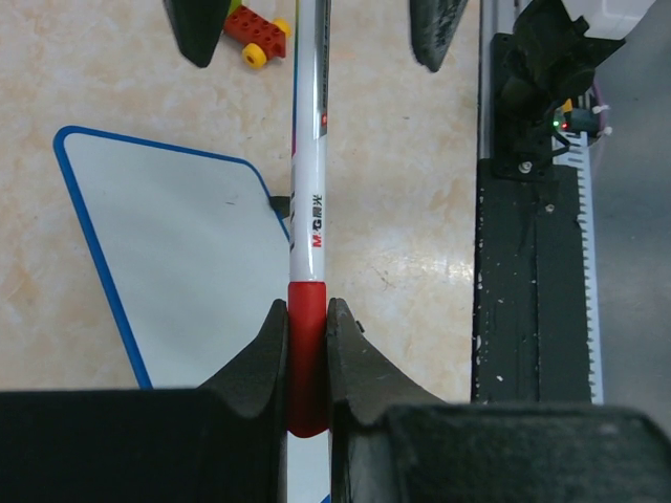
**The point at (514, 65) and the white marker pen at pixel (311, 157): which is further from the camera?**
point at (514, 65)

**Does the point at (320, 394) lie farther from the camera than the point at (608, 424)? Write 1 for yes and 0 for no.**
1

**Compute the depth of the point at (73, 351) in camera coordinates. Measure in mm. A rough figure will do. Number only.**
414

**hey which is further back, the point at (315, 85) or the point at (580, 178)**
point at (580, 178)

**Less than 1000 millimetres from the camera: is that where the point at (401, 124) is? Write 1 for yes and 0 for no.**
1

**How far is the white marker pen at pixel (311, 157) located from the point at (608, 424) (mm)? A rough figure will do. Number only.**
108

